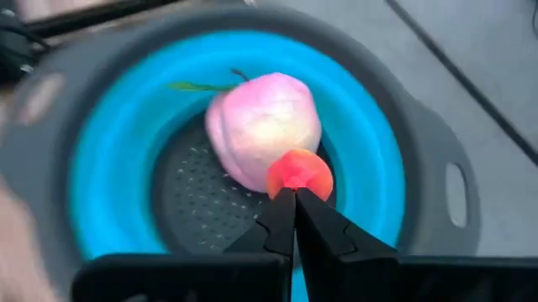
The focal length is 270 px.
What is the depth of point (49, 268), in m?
0.112
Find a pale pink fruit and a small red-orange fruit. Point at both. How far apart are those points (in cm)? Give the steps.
Pale pink fruit: pixel (262, 126), depth ≈ 15.5 cm
Small red-orange fruit: pixel (299, 174), depth ≈ 11.6 cm
Offset in the image plane ≈ 3.0 cm
Depth offset = 15.5 - 11.6 = 3.9 cm
Total distance = √(offset in the image plane² + depth offset²) = √(3.0² + 3.9²) = 4.9 cm
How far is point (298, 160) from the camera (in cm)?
12.0
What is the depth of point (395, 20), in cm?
49.5
